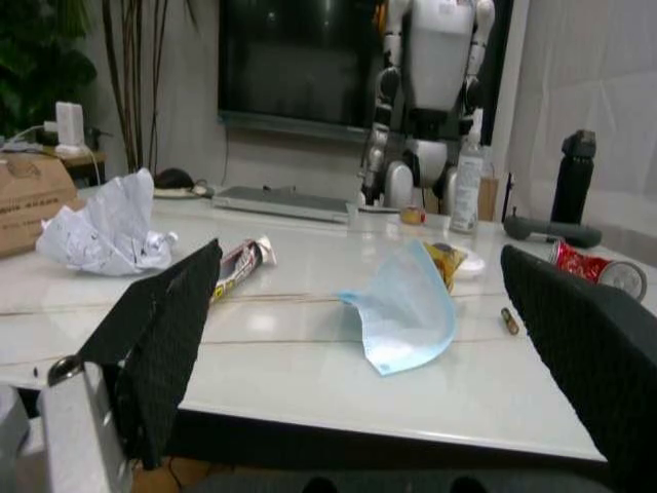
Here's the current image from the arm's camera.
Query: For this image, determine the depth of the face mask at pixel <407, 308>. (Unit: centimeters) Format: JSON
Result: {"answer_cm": 34}
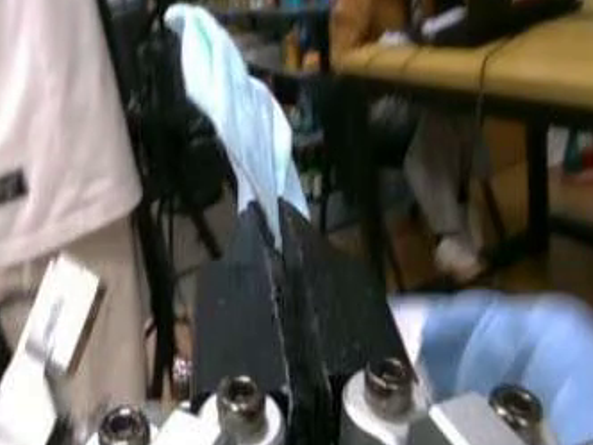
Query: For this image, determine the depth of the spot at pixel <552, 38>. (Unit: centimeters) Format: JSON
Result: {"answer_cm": 145}
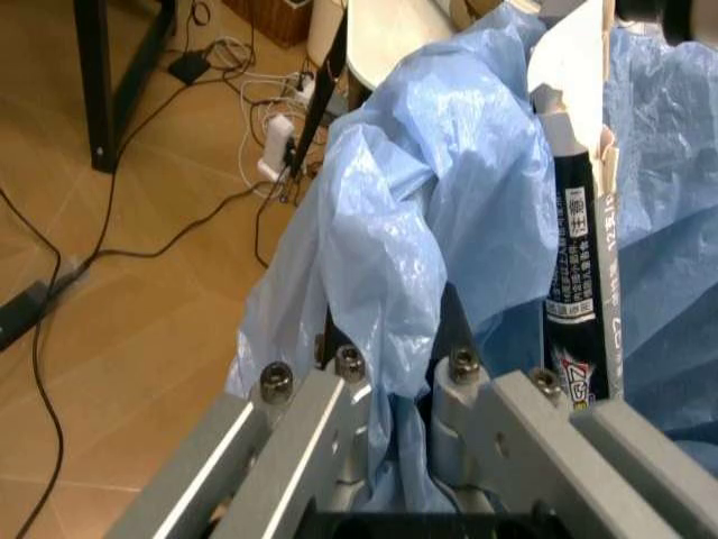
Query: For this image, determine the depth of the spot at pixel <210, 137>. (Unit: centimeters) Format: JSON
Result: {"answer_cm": 132}
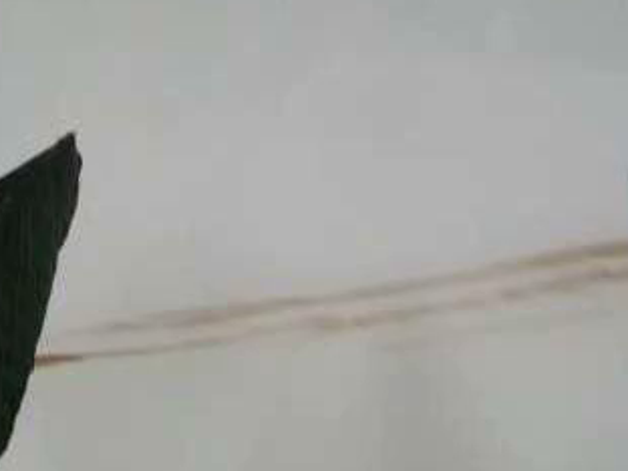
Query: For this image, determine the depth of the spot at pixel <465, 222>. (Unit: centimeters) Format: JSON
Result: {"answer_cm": 28}
